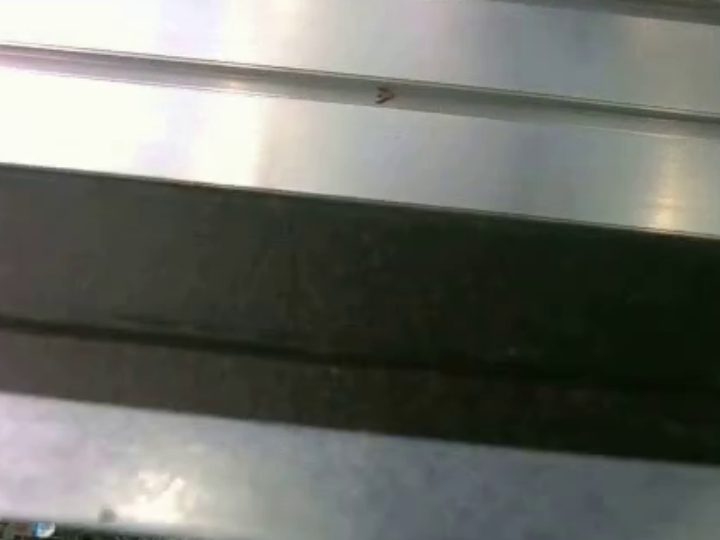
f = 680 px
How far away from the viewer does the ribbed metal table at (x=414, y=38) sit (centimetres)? 22
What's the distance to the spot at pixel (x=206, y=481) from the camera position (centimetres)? 12
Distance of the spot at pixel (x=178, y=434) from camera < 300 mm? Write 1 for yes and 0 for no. 1
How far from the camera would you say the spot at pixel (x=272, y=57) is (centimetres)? 22
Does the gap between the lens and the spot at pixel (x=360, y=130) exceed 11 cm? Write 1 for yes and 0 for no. 1
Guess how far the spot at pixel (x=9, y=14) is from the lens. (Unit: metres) 0.23
